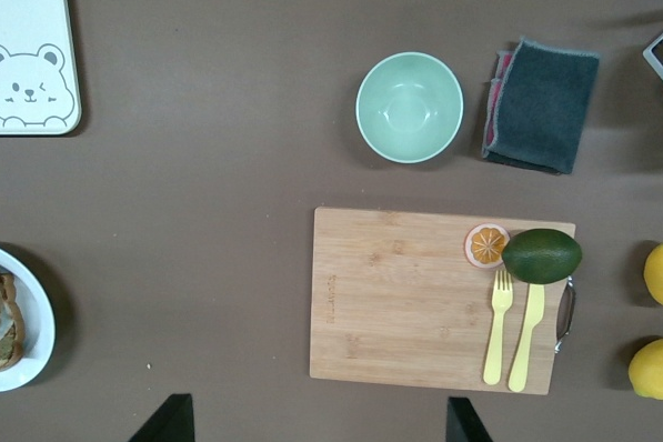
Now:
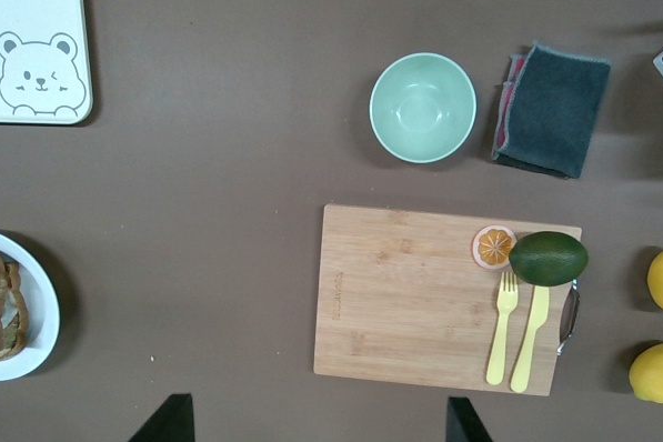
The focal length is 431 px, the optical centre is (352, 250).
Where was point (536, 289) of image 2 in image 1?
[531, 287]
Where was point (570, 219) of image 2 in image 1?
[564, 215]
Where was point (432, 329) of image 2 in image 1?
[427, 330]
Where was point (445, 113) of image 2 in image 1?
[433, 112]
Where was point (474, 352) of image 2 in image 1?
[471, 352]
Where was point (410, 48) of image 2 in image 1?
[395, 47]
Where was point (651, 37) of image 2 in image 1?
[640, 28]
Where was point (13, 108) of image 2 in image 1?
[3, 120]
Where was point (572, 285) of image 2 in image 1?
[568, 282]
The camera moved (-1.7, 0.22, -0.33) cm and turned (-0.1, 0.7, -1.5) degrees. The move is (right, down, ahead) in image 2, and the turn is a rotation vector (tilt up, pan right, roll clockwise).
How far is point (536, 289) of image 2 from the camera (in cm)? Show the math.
Match in image 1: (531, 287)
Lens distortion: small
Corrected for the turn = (531, 287) rotated by (0.1, -0.7, 1.5) degrees = (524, 291)
Parallax in x = 524 − 536 = -12 px
Pixels from centre = 524 − 352 = 172 px
Depth = (focal length × move right − pixels from centre × move ahead) / parallax = (431 × (-1.7) − 172 × (-0.33)) / (-12) = (-732.7 − (-56.76)) / (-12) = -675.94 / (-12) = 56.3 cm
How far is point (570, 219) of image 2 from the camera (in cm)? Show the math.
Match in image 1: (564, 215)
Lens distortion: small
Corrected for the turn = (564, 215) rotated by (0.1, -0.7, 1.5) degrees = (558, 220)
Parallax in x = 558 − 570 = -12 px
Pixels from centre = 558 − 352 = 206 px
Depth = (focal length × move right − pixels from centre × move ahead) / parallax = (431 × (-1.7) − 206 × (-0.33)) / (-12) = (-732.7 − (-67.98)) / (-12) = -664.72 / (-12) = 55.4 cm
